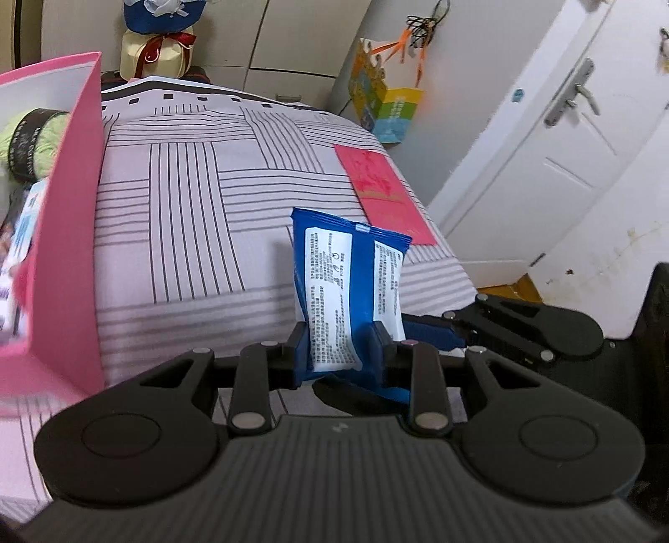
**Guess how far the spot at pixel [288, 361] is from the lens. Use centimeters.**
10.1 centimeters

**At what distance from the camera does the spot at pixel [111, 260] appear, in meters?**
0.199 meters

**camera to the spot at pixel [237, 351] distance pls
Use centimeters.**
20.4 centimeters

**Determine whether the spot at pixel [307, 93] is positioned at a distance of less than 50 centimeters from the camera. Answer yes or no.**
No

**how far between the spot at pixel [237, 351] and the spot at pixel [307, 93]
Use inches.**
42.4 inches

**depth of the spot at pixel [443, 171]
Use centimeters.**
70.3 centimeters

